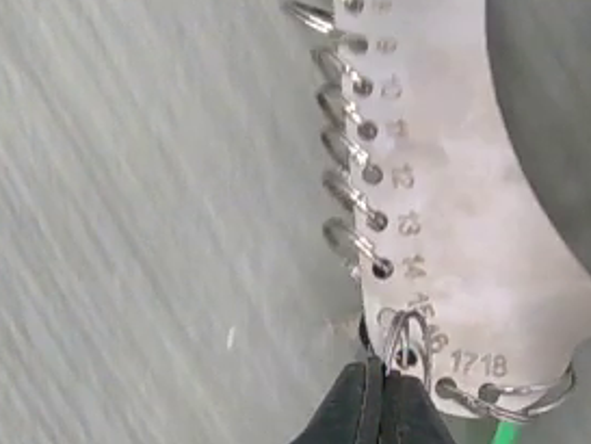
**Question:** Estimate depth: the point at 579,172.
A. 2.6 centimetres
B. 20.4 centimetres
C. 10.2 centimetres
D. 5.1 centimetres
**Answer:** B

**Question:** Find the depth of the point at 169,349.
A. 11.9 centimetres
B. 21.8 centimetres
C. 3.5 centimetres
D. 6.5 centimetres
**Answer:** B

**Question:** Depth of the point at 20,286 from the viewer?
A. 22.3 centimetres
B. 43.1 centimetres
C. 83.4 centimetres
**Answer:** A

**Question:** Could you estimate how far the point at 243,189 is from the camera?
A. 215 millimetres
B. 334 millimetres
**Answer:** A

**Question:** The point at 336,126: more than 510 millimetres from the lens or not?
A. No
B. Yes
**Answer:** A

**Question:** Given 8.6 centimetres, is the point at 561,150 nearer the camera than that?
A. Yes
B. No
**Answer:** B

